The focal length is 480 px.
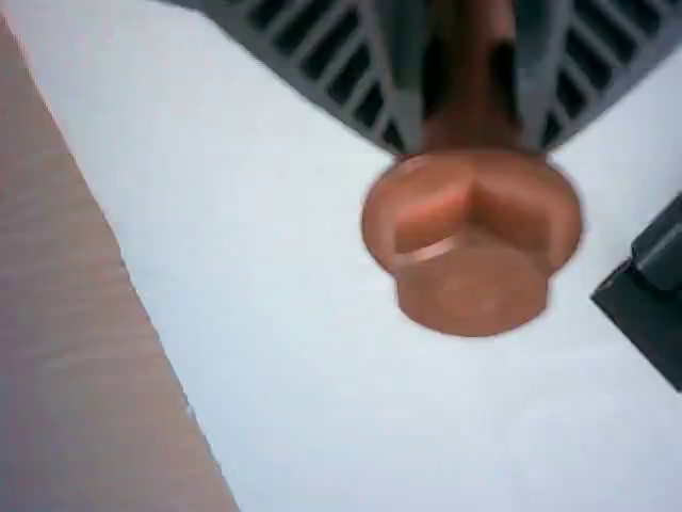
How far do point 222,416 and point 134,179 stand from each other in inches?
4.88

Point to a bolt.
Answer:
(472,240)

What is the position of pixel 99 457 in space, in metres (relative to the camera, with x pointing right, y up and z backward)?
(-0.101, -0.084, -0.203)

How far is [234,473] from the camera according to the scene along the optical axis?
218mm

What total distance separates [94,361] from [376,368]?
0.134 m

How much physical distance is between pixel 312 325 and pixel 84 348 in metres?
0.107

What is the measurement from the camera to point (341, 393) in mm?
249

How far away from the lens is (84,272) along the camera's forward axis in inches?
9.08

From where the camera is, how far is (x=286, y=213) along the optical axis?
246 mm

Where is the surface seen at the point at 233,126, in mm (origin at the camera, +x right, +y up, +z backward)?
(-52, 63, -235)

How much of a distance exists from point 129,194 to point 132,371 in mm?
87

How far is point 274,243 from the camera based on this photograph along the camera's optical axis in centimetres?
25.0

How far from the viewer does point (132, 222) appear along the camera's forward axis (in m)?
0.243

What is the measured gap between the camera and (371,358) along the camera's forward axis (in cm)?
25.2

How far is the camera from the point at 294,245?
25.0 cm
